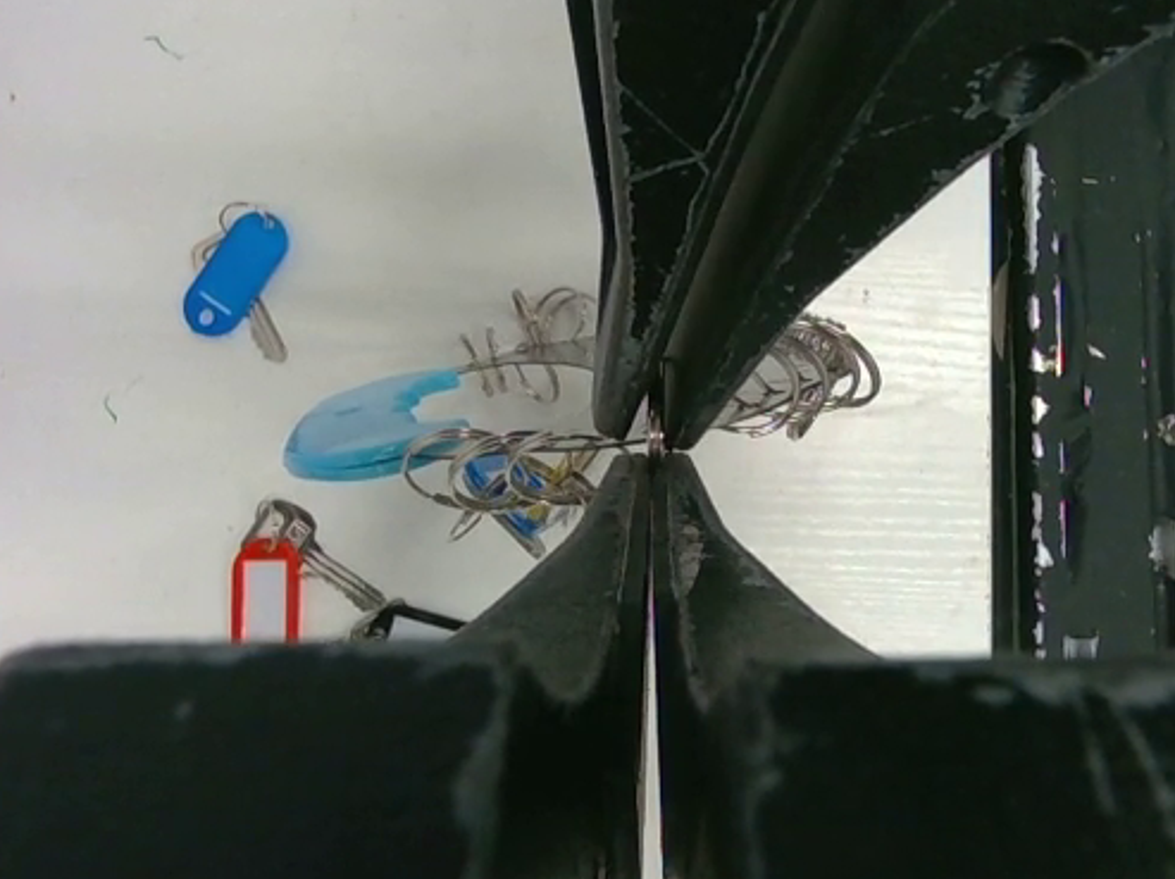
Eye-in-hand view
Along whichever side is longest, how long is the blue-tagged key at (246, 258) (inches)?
Approximately 1.9 inches
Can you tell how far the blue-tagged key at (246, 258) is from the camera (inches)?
Approximately 12.7 inches
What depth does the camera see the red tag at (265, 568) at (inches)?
Approximately 12.1 inches
